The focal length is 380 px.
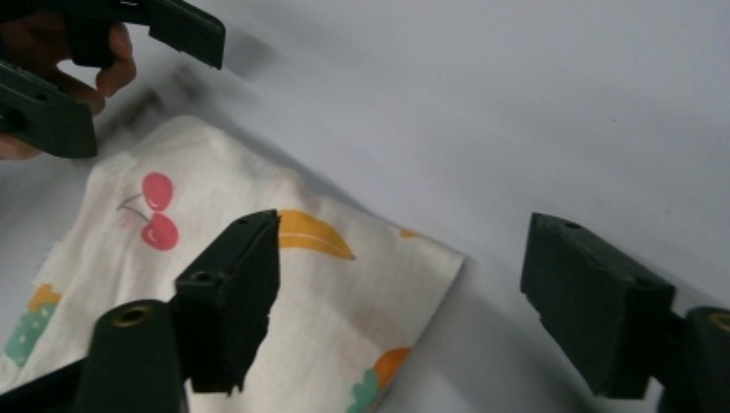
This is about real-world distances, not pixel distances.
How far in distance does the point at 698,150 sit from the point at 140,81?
1.001 ft

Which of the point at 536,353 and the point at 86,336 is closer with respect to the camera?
the point at 536,353

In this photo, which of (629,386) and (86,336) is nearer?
(629,386)

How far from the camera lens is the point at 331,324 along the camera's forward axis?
0.394ft

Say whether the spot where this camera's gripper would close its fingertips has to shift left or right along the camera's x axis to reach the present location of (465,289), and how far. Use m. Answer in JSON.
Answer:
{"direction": "right", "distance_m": 0.024}

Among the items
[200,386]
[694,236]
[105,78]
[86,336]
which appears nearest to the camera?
[200,386]

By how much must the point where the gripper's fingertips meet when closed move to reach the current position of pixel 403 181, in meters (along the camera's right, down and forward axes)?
(0.007, -0.016, 0.036)

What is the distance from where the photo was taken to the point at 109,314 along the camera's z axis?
6.0 centimetres

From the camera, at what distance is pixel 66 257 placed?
15.0cm

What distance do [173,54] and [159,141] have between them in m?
0.132

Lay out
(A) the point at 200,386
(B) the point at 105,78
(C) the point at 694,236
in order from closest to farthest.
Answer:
1. (A) the point at 200,386
2. (C) the point at 694,236
3. (B) the point at 105,78

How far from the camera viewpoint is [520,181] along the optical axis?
131 millimetres

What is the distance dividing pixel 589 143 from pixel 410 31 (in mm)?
102

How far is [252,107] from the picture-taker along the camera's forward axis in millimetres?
202

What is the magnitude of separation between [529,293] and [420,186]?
0.058 meters

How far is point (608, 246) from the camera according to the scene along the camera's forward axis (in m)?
0.074

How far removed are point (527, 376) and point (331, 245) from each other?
0.070m

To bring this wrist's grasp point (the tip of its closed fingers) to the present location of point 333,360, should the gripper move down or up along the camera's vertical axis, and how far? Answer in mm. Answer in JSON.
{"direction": "down", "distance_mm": 42}

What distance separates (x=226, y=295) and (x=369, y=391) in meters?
0.067

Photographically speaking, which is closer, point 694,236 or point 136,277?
point 694,236

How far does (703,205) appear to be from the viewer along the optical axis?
10.9 centimetres

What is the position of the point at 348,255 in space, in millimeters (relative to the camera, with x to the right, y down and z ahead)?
(-5, 17, 126)

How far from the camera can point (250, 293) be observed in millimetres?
74

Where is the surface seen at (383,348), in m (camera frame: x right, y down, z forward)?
(0.006, 0.044, 0.117)

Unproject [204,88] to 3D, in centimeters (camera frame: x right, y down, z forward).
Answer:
(-9.8, -7.2, 22.7)

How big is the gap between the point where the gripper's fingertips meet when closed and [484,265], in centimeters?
3.5

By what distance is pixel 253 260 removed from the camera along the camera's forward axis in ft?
0.249
